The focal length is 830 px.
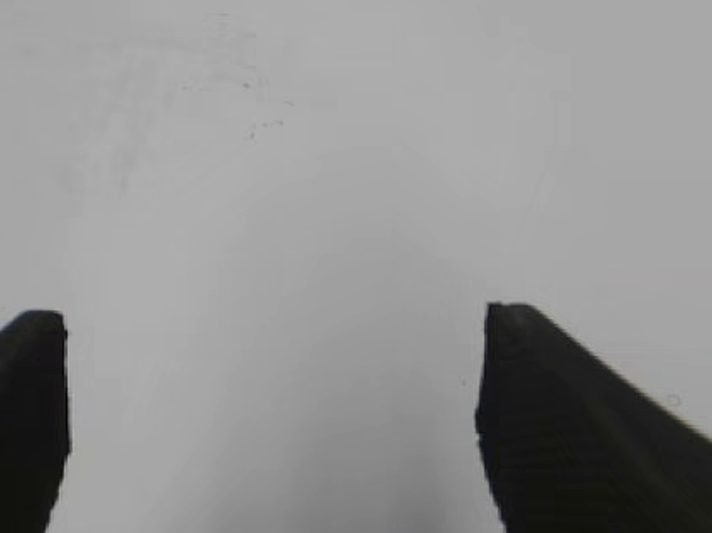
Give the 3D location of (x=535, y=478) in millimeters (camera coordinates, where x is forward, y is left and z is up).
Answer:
(106, -22, -26)

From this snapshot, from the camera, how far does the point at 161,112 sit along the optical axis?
0.456 meters

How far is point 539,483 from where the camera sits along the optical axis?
4.15 inches

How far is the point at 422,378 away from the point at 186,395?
10.7 cm

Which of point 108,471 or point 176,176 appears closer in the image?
point 108,471

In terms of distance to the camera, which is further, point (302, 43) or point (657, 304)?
point (302, 43)

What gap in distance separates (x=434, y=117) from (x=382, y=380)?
16.6 centimetres

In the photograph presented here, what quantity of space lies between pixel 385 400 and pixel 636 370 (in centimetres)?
11.8

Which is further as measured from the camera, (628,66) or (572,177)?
(628,66)

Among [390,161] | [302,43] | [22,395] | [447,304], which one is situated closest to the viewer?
[22,395]

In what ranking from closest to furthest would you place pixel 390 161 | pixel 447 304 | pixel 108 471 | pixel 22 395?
pixel 22 395, pixel 108 471, pixel 447 304, pixel 390 161

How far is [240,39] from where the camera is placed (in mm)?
492

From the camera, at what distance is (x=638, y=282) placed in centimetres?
42.7

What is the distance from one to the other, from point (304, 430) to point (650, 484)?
298 mm

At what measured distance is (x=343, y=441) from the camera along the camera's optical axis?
1.212 feet

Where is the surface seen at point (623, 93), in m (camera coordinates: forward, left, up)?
(0.495, -0.156, 0.102)

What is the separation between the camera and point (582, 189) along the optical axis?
1.491 feet

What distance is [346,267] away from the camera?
1.361ft

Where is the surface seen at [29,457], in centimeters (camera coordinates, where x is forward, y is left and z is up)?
(10.2, 4.0, -2.4)

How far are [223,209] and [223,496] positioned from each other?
0.145 m

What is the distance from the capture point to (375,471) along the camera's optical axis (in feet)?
1.195

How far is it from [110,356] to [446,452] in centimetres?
15.6

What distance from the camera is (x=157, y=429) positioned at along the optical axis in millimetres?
363
